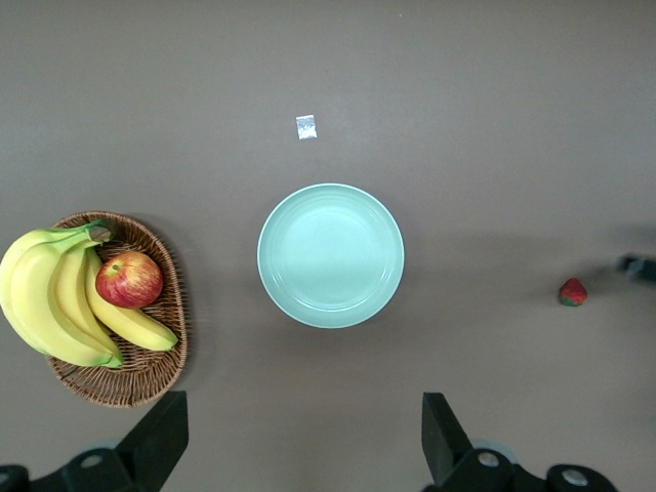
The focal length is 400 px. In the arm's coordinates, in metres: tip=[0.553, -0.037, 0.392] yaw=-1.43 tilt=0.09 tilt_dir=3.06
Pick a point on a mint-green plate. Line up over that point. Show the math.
Mint-green plate: at (331, 241)
Spot straight below the gripper: (329, 245)
Error right in the image ≈ 0.003 m
Error up in the image ≈ 0.006 m
Image right, in the arm's axes = (cos(yaw), sin(yaw)) = (cos(-1.43), sin(-1.43)) = (0.140, -0.990)
Image up, in the arm's axes = (-sin(yaw), cos(yaw)) = (0.990, 0.140)
Move = error right · image right + error up · image up = 0.003 · (0.140, -0.990) + 0.006 · (0.990, 0.140) = (0.006, -0.002) m
Target = tip + move = (0.553, -0.037) + (0.006, -0.002) = (0.559, -0.039) m
Distance to move = √(0.006² + (-0.002)²) = 0.006 m
Lined up before moving (within 0.02 m)? 0.006 < 0.02, so yes
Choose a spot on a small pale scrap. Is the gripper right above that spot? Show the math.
Small pale scrap: at (305, 125)
Spot straight below the gripper: (329, 245)
Error right in the image ≈ -0.029 m
Error up in the image ≈ 0.162 m
Image right, in the arm's axes = (cos(yaw), sin(yaw)) = (cos(-1.43), sin(-1.43)) = (0.140, -0.990)
Image up, in the arm's axes = (-sin(yaw), cos(yaw)) = (0.990, 0.140)
Move = error right · image right + error up · image up = -0.029 · (0.140, -0.990) + 0.162 · (0.990, 0.140) = (0.156, 0.051) m
Target = tip + move = (0.553, -0.037) + (0.156, 0.051) = (0.709, 0.014) m
Distance to move = √(0.156² + 0.051²) = 0.164 m
Lined up (within 0.02 m)? 0.164 ≥ 0.02, so no
